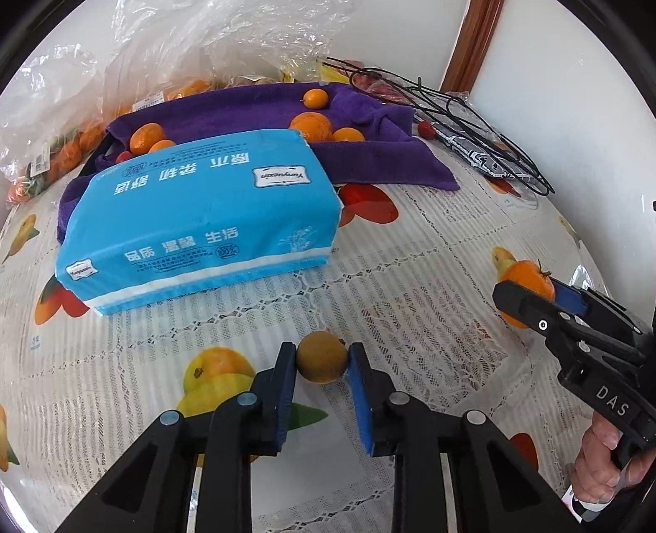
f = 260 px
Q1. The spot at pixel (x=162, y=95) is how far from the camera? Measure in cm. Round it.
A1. 24cm

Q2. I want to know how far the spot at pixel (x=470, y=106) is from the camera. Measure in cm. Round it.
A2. 45cm

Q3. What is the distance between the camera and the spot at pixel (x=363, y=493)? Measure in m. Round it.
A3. 0.09m

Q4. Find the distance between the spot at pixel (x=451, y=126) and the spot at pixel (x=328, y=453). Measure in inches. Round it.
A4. 17in

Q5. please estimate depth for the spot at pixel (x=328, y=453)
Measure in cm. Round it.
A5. 10cm

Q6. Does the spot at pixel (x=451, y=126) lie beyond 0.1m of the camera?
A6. yes

